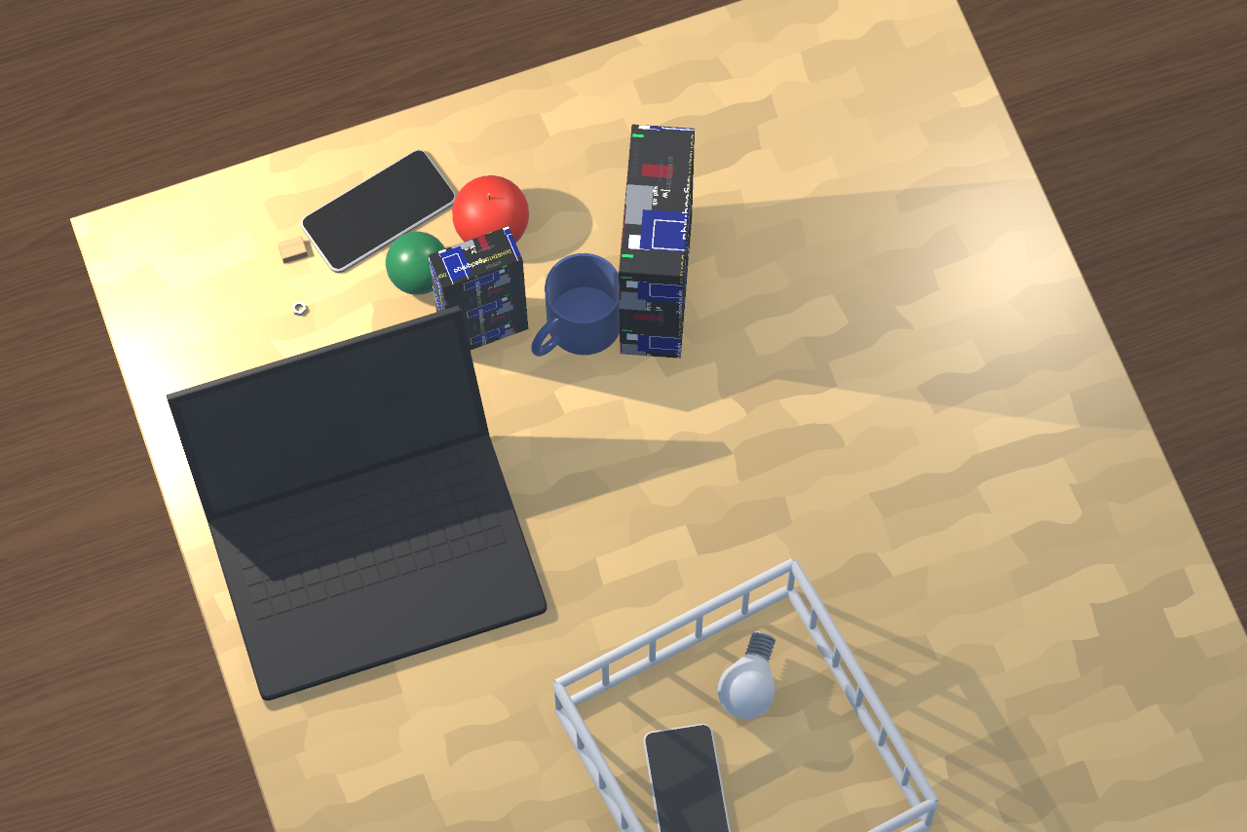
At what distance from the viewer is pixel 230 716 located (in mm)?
4171

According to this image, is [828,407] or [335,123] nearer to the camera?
[828,407]

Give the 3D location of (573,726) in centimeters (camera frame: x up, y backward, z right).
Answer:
(-31.0, -331.9, -5.0)

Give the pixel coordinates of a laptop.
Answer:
(358,504)

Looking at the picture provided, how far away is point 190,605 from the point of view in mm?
4226

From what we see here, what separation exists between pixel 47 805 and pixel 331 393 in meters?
1.040

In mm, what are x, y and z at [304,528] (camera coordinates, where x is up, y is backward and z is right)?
(-115, -3397, -326)

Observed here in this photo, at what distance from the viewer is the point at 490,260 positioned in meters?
3.328

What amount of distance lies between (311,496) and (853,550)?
559mm

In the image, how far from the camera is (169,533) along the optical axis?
4.262 m

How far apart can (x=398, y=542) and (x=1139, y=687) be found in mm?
764

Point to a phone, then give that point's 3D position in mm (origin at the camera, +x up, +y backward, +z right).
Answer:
(378, 210), at (218, -3535, -261)

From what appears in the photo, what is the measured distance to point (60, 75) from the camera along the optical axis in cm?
450.9

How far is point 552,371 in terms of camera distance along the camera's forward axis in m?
3.474

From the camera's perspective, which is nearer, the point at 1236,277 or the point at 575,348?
the point at 575,348

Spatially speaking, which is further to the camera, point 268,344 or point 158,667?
point 158,667

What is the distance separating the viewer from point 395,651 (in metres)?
3.349

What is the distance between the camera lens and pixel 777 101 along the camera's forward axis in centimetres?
359.0

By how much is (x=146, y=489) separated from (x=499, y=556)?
3.361ft
